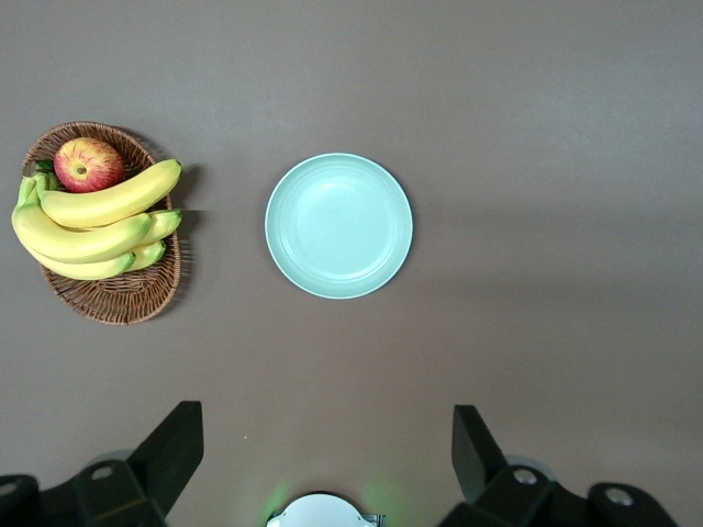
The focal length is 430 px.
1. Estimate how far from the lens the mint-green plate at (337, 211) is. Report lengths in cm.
The mint-green plate at (337, 211) sits about 59.1cm away.
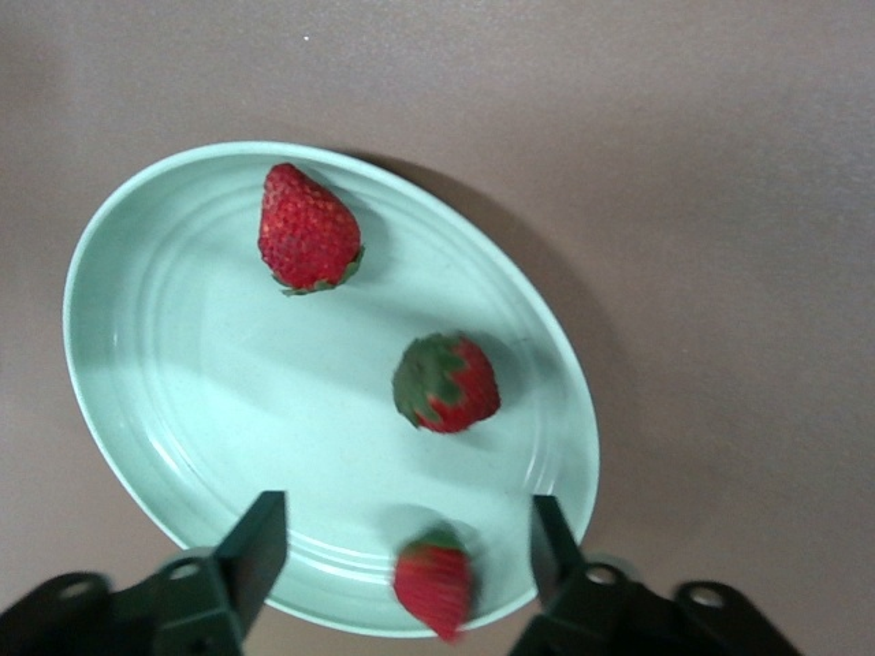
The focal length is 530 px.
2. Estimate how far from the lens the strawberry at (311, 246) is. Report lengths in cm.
The strawberry at (311, 246) sits about 15.1cm away.
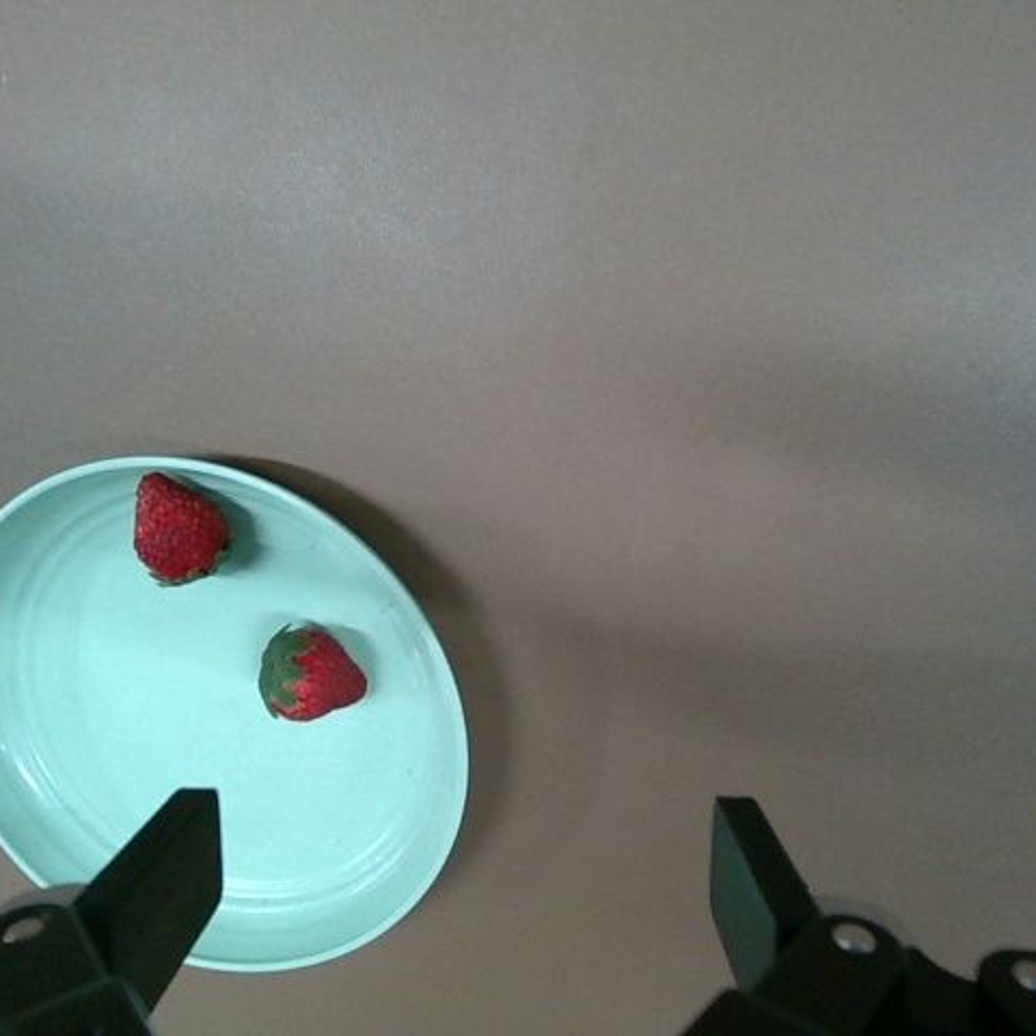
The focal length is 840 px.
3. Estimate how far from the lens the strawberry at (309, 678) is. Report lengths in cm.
The strawberry at (309, 678) sits about 27.5cm away.
